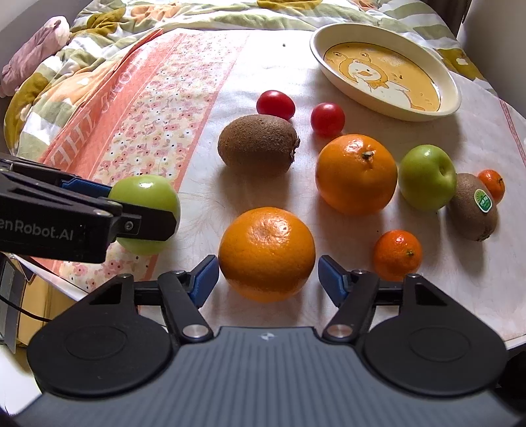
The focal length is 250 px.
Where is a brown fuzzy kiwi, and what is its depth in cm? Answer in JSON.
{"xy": [256, 144], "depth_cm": 17.0}
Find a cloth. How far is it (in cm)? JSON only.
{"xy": [157, 117], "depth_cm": 23.7}
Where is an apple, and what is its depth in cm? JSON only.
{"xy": [426, 171], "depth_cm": 15.1}
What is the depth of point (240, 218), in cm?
14.8
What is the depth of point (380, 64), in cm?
26.5
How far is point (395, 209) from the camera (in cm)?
18.5
